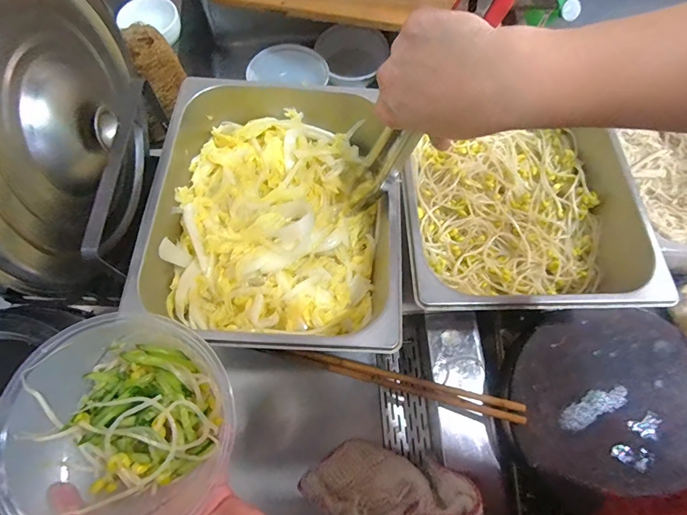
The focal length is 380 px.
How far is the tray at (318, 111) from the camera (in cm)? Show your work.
Edge pixels: (118, 306), (402, 304)
True span ~ 33.8 cm
Span in pixels = sqrt((402 - 118)**2 + (306 - 304)**2) = 284 px
Distance = focal length * true span / span in pixels = 380 * 33.8 / 284 = 45.2 cm
